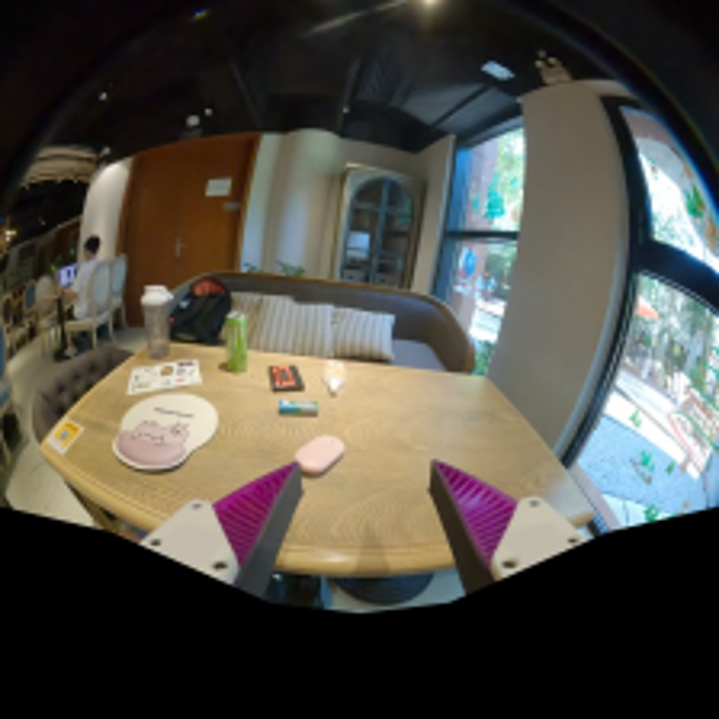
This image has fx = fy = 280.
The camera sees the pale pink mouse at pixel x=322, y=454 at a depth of 0.457 m.
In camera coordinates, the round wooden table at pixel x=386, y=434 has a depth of 0.561 m.
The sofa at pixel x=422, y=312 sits 1.731 m from the camera.
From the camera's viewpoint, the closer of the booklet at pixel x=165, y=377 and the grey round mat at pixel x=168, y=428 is the grey round mat.
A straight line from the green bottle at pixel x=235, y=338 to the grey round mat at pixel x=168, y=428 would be 0.301 m long.
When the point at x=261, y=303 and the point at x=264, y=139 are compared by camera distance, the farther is the point at x=264, y=139.
